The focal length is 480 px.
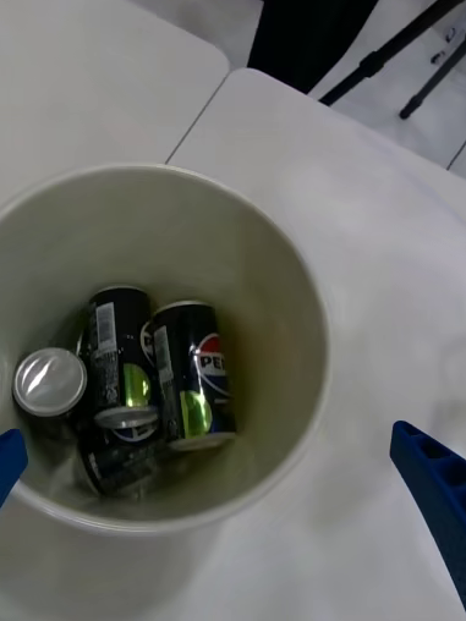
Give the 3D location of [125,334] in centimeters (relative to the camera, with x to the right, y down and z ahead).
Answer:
(-7.8, 1.7, 34.4)

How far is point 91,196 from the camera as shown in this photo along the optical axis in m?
0.292

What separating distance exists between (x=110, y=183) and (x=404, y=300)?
1.369ft

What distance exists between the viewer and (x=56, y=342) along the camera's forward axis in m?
0.377

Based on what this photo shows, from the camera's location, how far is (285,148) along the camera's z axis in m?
0.644

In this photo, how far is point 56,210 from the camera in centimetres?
28.4

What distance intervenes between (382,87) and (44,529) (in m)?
2.154

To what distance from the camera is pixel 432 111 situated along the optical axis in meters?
2.046

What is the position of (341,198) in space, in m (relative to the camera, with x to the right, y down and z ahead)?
(0.142, -0.147, 0.632)

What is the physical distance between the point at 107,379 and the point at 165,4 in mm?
2055

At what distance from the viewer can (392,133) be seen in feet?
6.371

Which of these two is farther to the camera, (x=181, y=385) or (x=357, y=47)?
(x=357, y=47)

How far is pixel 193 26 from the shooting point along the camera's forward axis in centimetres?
189.5

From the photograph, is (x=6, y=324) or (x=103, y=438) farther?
(x=103, y=438)

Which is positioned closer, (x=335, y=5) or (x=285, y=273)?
(x=285, y=273)

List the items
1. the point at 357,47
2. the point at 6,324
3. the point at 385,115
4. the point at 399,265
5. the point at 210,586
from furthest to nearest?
the point at 357,47, the point at 385,115, the point at 399,265, the point at 210,586, the point at 6,324

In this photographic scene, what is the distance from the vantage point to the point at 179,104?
626 mm

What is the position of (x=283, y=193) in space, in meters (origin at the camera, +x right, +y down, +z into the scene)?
(0.063, -0.148, 0.611)

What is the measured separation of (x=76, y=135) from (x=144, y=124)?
8.7 cm

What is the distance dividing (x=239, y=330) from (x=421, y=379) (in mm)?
284

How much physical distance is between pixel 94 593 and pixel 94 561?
2.3 cm

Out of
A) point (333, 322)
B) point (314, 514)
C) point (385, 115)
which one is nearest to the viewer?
point (314, 514)

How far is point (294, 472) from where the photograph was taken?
47.3 cm
